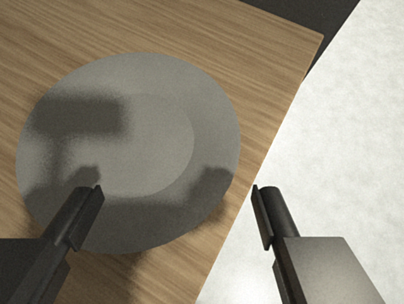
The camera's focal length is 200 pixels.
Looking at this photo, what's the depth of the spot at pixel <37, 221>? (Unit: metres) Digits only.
0.136

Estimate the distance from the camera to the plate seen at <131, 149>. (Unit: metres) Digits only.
0.171

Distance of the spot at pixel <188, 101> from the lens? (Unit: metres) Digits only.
0.186

